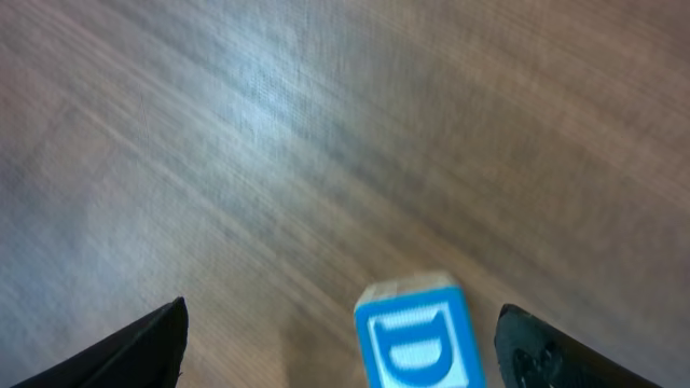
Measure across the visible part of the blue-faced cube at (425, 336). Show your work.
Physical size: about 3.5 cm
Opposite edges: (362, 349), (470, 327)
Size in pixels = sqrt((470 - 362)^2 + (349 - 327)^2) = 110 px
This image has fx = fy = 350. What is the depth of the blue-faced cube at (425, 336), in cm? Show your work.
Depth = focal length * physical size / size in pixels = 350 * 3.5 / 110 = 11.1 cm
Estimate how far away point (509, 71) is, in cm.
12.7
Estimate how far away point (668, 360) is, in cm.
11.0
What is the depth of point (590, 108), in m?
0.12
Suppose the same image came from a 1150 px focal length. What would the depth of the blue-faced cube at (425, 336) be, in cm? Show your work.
Depth = focal length * physical size / size in pixels = 1150 * 3.5 / 110 = 36.6 cm
